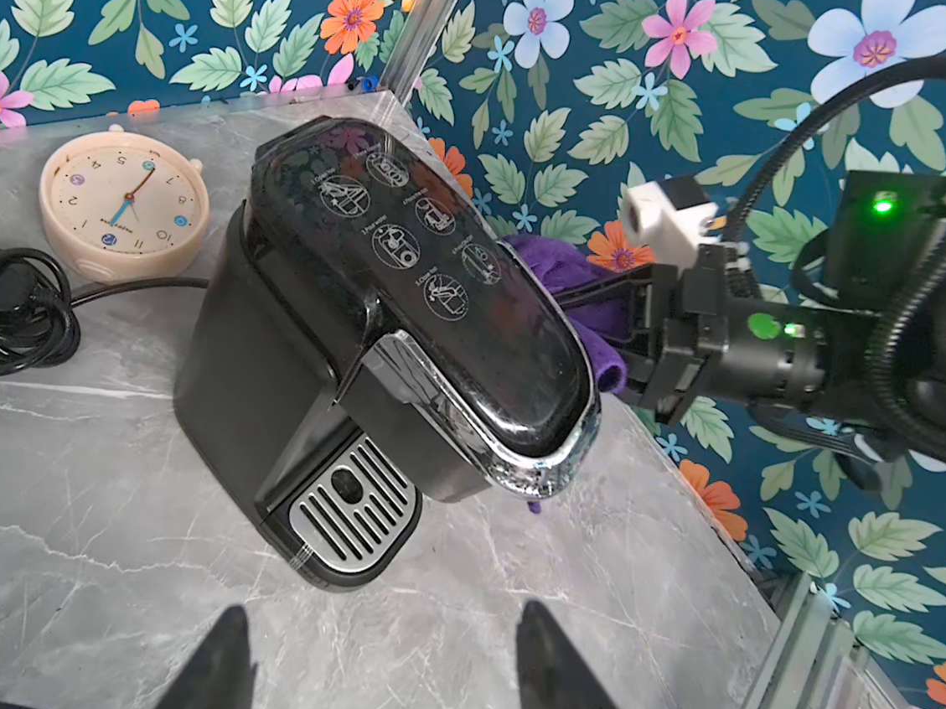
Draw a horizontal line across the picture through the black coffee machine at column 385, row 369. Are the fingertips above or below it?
below
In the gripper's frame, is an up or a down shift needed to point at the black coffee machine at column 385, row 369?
down
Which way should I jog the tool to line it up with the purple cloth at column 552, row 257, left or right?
right
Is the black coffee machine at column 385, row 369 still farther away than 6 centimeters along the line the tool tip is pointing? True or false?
true
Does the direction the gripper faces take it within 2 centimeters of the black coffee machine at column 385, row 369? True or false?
false
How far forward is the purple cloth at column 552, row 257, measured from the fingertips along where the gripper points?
26.7 centimeters
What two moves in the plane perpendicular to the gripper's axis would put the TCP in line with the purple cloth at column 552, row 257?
9.9 centimeters to the right, 4.3 centimeters down
